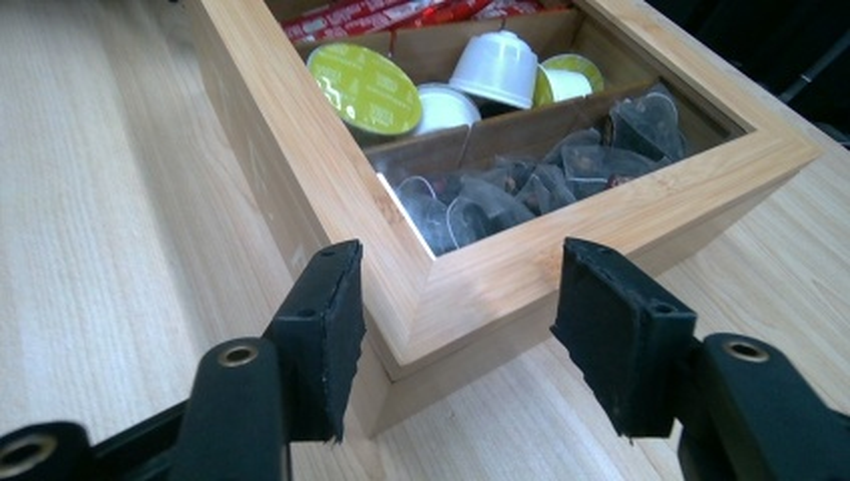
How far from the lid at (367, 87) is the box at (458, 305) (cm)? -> 11.4 cm.
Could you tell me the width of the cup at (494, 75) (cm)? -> 3.9 cm.
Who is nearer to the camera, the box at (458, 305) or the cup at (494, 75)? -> The box.
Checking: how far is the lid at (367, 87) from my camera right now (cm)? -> 18.8 cm.
